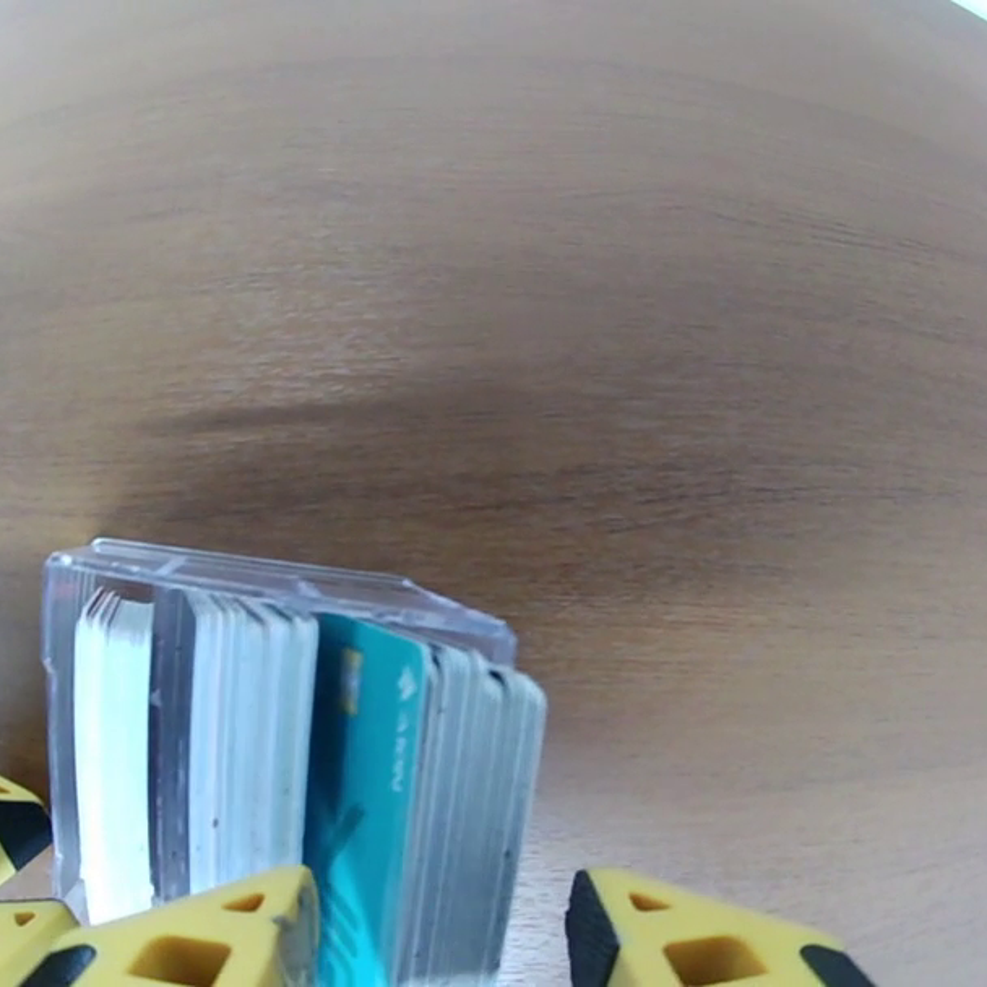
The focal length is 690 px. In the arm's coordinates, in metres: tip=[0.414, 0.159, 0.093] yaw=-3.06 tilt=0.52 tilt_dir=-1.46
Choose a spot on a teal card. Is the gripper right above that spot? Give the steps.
Teal card: pixel (375, 780)
Where the gripper would land: (486, 860)
Error right in the picture ≈ -0.017 m
Error up in the picture ≈ 0.012 m
Picture right, in the arm's axes = (cos(yaw), sin(yaw)) = (cos(-3.06), sin(-3.06)) = (-0.997, -0.082)
Picture up, in the arm's axes = (-sin(yaw), cos(yaw)) = (0.082, -0.997)
Move = error right * picture right + error up * picture up = -0.017 * (-0.997, -0.082) + 0.012 * (0.082, -0.997) = (0.018, -0.011) m
Target = tip + move = (0.414, 0.159) + (0.018, -0.011) = (0.432, 0.148) m
Length of the move = sqrt(0.018^2 + (-0.011)^2) = 0.021 m
Lined up (within 0.02 m)? 0.021 >= 0.02, so no
